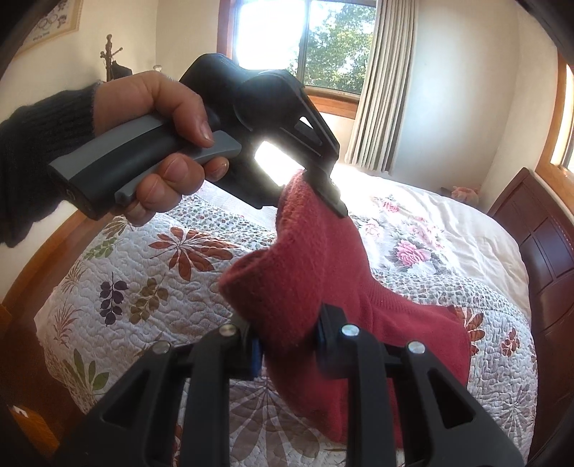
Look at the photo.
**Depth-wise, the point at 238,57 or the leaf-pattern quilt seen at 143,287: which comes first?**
leaf-pattern quilt seen at 143,287

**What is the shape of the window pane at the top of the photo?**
Roughly rectangular

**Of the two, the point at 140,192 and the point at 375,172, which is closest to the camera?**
point at 140,192

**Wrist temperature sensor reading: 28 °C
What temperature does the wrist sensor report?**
28 °C

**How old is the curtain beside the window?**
The age of the curtain cannot be determined from the photo.

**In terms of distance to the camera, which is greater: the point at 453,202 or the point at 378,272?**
point at 453,202

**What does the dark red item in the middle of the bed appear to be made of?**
Soft fabric

